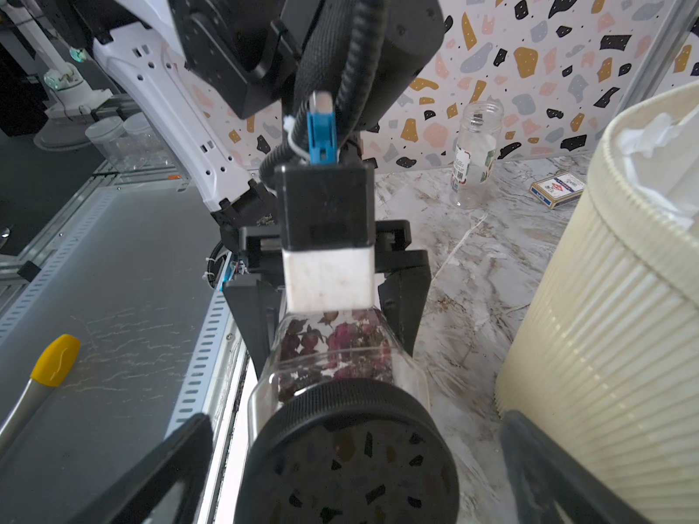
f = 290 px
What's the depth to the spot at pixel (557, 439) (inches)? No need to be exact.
Approximately 9in.

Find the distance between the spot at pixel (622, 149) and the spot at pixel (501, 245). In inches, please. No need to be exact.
Approximately 14in.

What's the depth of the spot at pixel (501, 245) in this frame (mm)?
Approximately 496mm.

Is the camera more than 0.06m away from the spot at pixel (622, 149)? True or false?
True.

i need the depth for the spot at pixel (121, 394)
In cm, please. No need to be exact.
Approximately 41cm.

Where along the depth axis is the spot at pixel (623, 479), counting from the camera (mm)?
Approximately 182mm.

